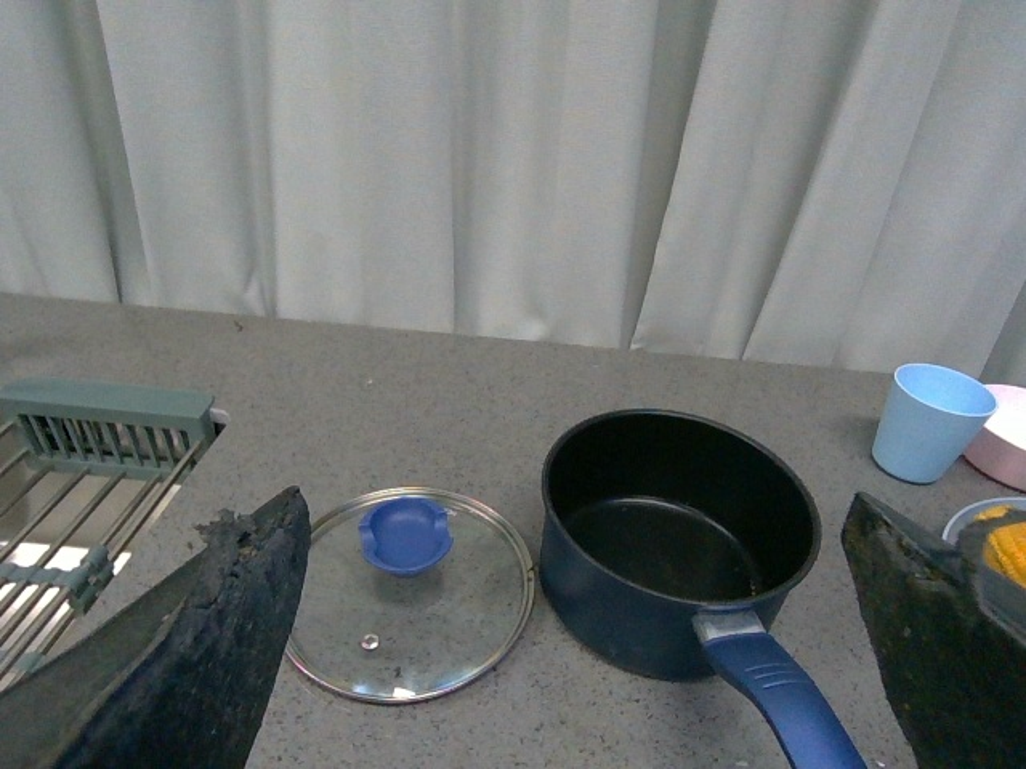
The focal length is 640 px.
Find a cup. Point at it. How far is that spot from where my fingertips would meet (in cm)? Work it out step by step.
Where the fingertips would meet: at (577, 511), depth: about 10.2 cm
Cup: at (938, 407), depth: about 50.6 cm
Forward = object depth - fingertip depth = 50.6 - 10.2 = 40.4 cm
Right of the fingertips: about 32.9 cm
Down from the fingertips: about -0.8 cm
Total distance = sqrt(forward^2 + right^2 + down^2) = sqrt(40.4^2 + 32.9^2 + (-0.8)^2) = 52.1 cm
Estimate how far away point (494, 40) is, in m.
0.559
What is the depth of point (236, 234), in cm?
67.7
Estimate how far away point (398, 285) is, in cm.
69.0
